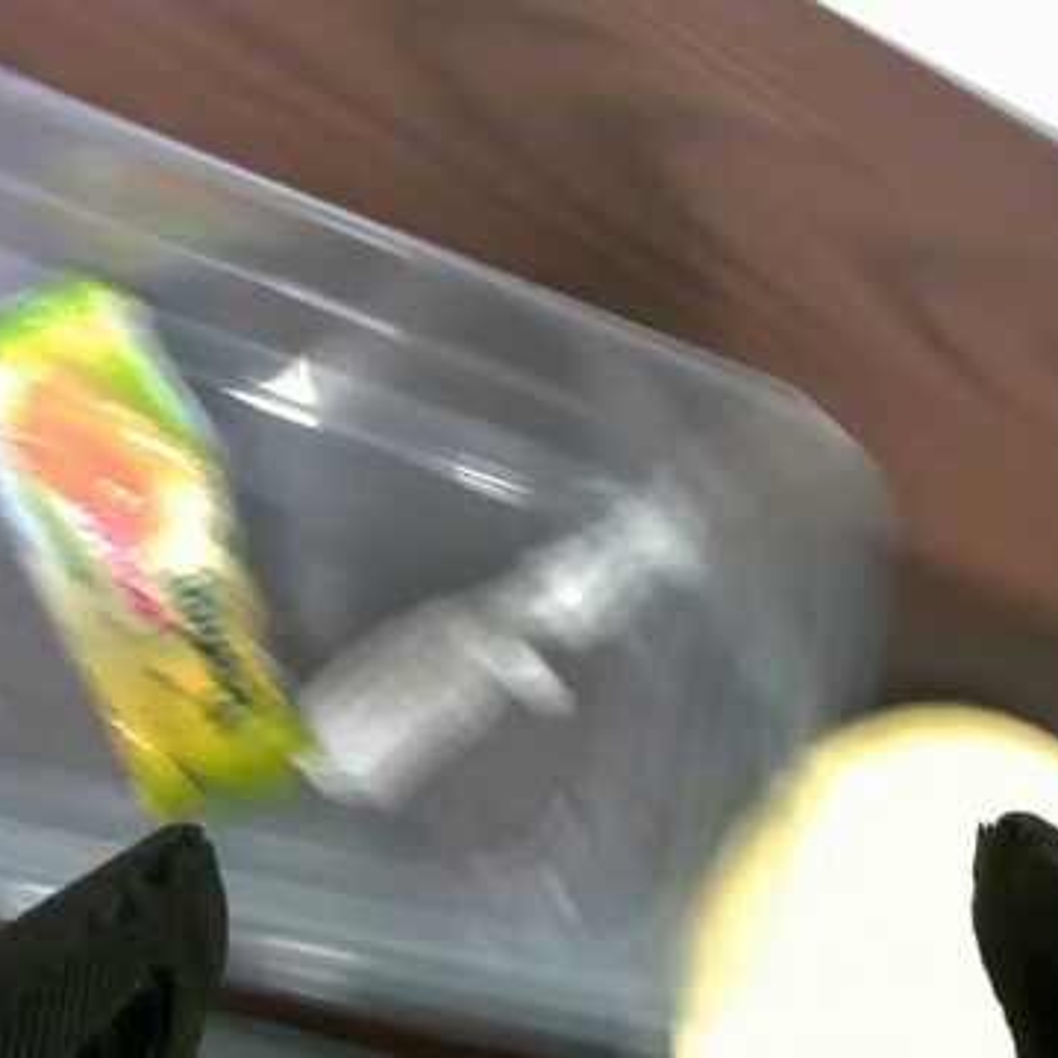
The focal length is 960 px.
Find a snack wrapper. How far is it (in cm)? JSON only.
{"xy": [69, 409], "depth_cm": 23.2}
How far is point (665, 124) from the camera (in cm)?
34.0
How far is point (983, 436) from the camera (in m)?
0.352
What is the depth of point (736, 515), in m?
0.309
